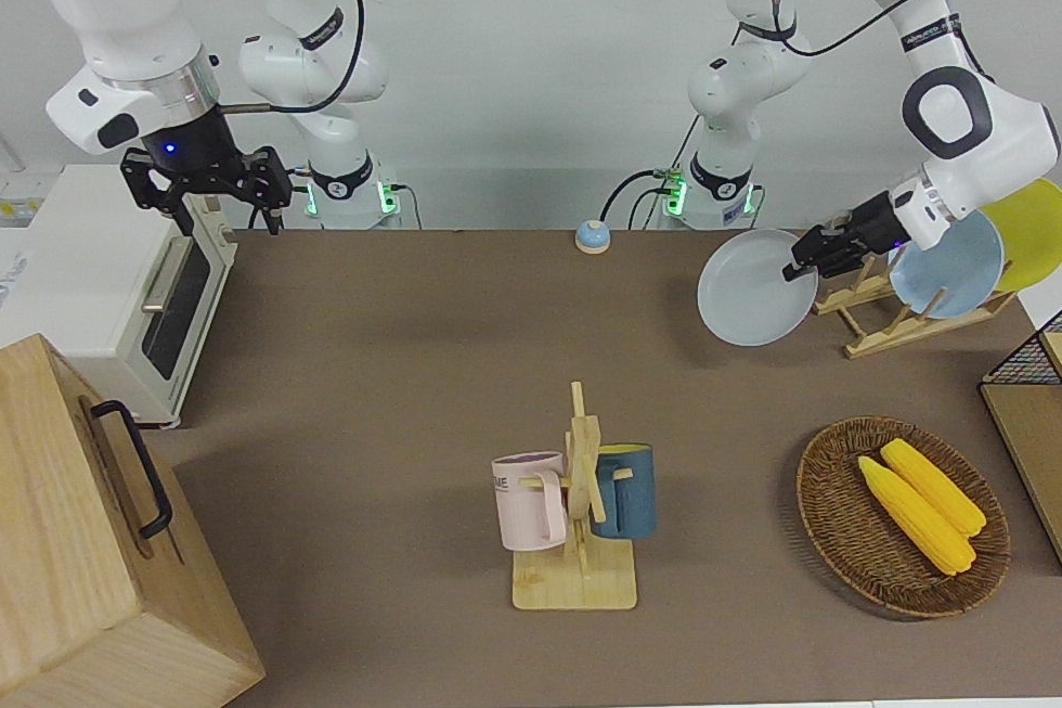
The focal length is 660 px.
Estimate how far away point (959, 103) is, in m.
0.79
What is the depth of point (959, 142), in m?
0.79
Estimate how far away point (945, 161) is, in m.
0.82
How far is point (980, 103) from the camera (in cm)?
77.6
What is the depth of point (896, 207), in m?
0.82
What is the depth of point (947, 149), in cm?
80.2
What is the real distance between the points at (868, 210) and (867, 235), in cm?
3.4
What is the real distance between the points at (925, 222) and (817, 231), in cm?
13.4
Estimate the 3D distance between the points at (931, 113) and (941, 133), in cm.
2.8
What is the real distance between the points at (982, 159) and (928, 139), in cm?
6.5
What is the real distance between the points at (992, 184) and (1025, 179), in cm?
3.6
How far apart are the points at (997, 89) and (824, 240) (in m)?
0.25
